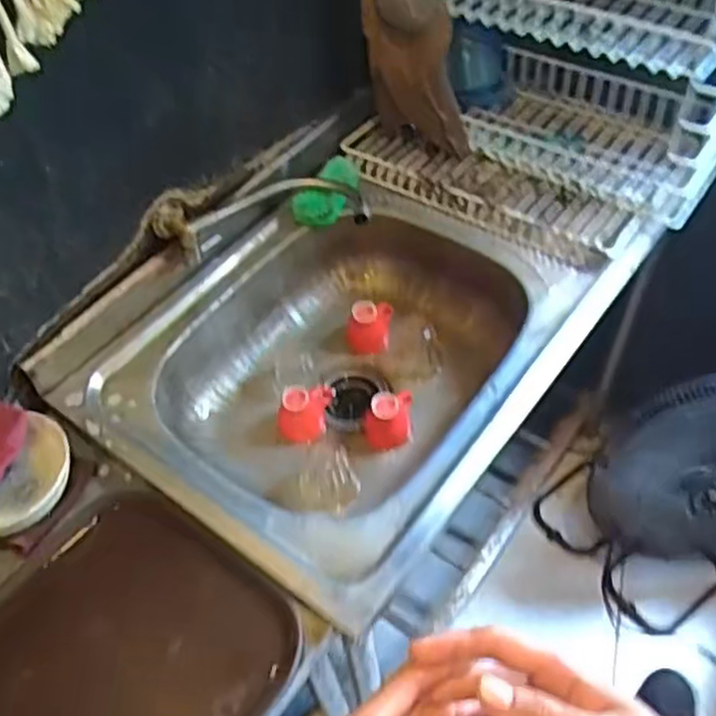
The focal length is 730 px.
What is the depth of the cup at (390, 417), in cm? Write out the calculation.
Edge pixels: (387, 391), (387, 451)
Real span: about 7.9 cm
Apparent span = 451 - 391 = 60 px
Distance = focal length * real span / apparent span = 730 * 7.9 / 60 = 96.1 cm
